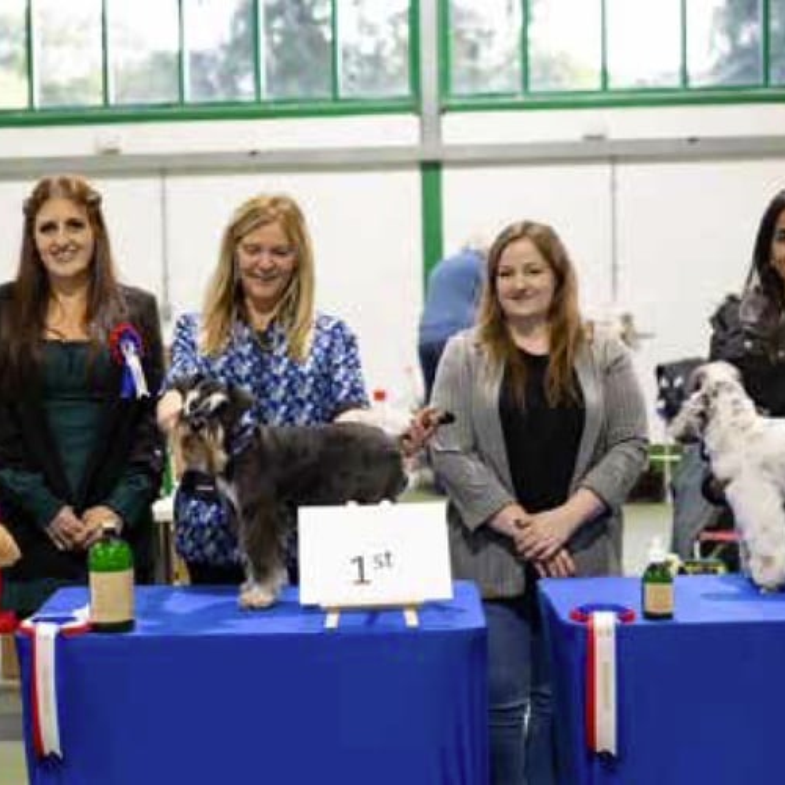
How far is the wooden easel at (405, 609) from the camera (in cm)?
226.4
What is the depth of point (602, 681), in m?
2.18
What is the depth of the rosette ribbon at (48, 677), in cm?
222.5
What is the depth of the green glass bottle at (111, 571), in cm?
225.6
